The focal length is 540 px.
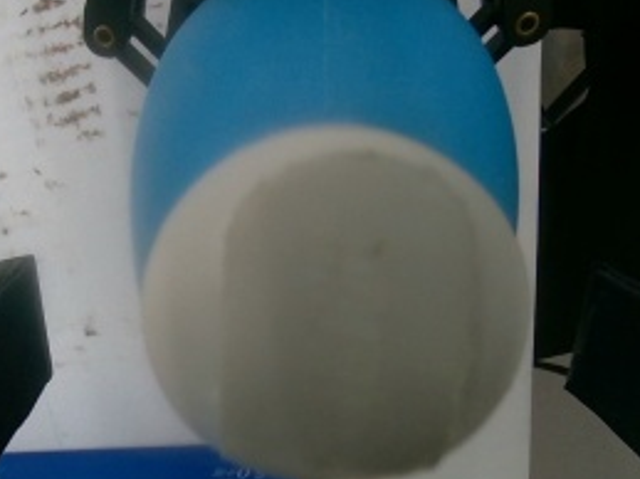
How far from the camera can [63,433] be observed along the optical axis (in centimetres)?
32.6

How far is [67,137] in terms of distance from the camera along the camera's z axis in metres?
0.276

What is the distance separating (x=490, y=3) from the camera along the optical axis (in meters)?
0.106

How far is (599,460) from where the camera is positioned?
3.827 ft

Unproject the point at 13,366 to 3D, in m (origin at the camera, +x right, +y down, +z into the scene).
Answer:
(-0.058, 0.024, 0.095)

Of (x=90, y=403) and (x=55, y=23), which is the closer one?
(x=55, y=23)

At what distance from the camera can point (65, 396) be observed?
1.047ft

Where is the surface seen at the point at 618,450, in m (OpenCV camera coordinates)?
(0.607, 0.435, 1.160)

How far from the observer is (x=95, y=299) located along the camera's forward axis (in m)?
0.302

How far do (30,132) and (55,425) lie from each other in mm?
186

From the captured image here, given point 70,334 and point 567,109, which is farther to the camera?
point 567,109

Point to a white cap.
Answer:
(337, 319)

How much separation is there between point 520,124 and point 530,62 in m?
0.030

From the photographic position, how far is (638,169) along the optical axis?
426 millimetres

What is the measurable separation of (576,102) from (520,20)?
401 millimetres

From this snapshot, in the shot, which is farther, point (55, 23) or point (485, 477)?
point (485, 477)

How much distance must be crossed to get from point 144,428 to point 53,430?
61 millimetres

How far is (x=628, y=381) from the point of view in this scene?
10.3 centimetres
